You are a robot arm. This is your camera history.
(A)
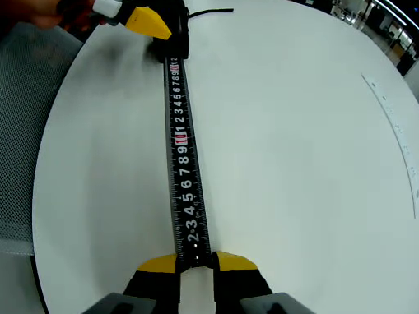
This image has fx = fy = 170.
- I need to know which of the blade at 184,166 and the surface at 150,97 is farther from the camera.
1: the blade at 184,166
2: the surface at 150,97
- 2: the surface at 150,97
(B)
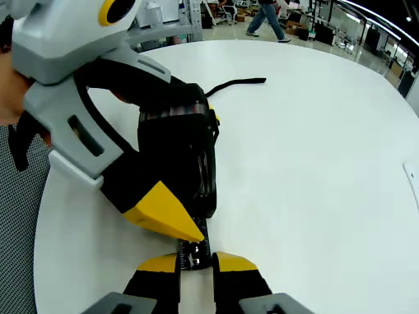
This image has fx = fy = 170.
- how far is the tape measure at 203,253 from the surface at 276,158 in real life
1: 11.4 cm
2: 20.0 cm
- 1: 11.4 cm
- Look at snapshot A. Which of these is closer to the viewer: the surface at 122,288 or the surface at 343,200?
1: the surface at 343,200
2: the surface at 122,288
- 2: the surface at 122,288
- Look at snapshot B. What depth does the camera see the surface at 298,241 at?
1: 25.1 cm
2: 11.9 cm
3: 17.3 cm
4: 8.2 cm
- 2: 11.9 cm
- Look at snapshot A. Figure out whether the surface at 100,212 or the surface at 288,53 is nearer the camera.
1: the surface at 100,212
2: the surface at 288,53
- 1: the surface at 100,212
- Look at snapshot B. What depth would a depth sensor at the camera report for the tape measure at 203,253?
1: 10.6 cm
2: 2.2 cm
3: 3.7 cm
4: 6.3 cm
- 1: 10.6 cm
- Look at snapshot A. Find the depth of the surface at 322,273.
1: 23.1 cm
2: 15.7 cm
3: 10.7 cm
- 3: 10.7 cm
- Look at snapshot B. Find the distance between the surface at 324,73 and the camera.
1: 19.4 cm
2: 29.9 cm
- 2: 29.9 cm
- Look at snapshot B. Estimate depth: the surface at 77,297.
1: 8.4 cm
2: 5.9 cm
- 1: 8.4 cm
